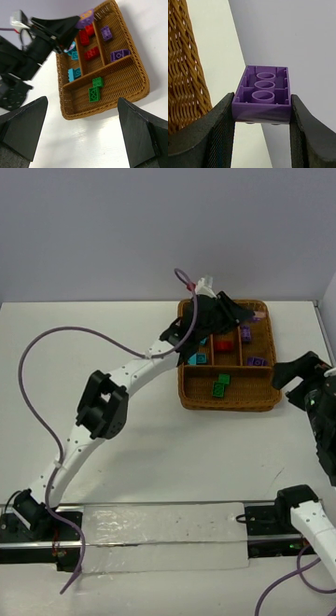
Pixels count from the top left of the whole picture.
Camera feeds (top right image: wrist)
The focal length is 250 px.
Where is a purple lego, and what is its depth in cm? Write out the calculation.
Location: (262, 93)
Edges: (235, 93), (289, 95)
Size in pixels = √((289 - 235)² + (95 - 93)²) = 54 px
Actual size ≈ 3.1 cm
Depth = focal length · actual size / size in pixels = 250 · 3.1 / 54 = 14.4 cm
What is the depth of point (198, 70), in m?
0.284
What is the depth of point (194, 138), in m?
0.082
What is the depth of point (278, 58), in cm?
49.2
